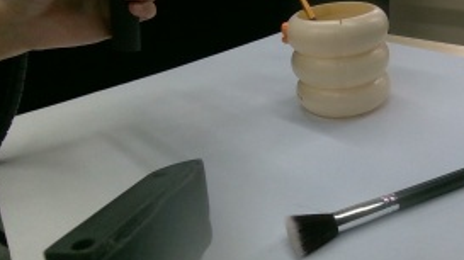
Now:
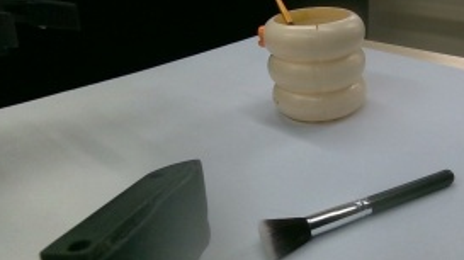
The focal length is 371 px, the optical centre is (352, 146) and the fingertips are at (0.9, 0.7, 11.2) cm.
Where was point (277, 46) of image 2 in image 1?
[301, 42]
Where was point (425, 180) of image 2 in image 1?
[454, 175]
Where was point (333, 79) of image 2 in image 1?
[357, 74]
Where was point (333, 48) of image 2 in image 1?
[357, 43]
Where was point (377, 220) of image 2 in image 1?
[404, 217]
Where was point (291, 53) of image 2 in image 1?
[315, 49]
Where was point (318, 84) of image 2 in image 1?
[342, 79]
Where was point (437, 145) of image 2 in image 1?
[463, 139]
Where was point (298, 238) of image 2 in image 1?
[325, 234]
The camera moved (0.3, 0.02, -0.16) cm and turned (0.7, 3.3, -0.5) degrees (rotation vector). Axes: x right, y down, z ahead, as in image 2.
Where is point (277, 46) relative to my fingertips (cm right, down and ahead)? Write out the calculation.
Match in image 1: (301, 42)
Lens distortion: small
With the camera's turn undone = (301, 42) rotated by (-0.7, -3.3, 0.5) degrees = (280, 45)
Parallax in x = 280 - 277 = 3 px, too small to triangulate
Depth ≈ 34.5 cm
Right of the camera = (x - centre x) × depth / focal length = (277 - 352) × 34.5 / 371 = -7.0 cm
Down from the camera = (y - centre y) × depth / focal length = (46 - 146) × 34.5 / 371 = -9.3 cm
From the fingertips = (right, down, depth) - fingertips = (-7.0, -9.3, 34.5) - (0.9, 0.7, 11.2) = (-7.9, -10.0, 23.3) cm
Between the fingers? no
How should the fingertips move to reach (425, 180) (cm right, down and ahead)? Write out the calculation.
Match in image 1: (454, 175)
Lens distortion: small
With the camera's turn undone = (454, 175) rotated by (-0.7, -3.3, 0.5) degrees = (431, 180)
Parallax in x = 431 - 425 = 6 px, too small to triangulate
Depth ≈ 27.3 cm
Right of the camera = (x - centre x) × depth / focal length = (425 - 352) × 27.3 / 371 = 5.4 cm
Down from the camera = (y - centre y) × depth / focal length = (180 - 146) × 27.3 / 371 = 2.5 cm
From the fingertips = (right, down, depth) - fingertips = (5.4, 2.5, 27.3) - (0.9, 0.7, 11.2) = (4.5, 1.8, 16.1) cm
Between the fingers? no
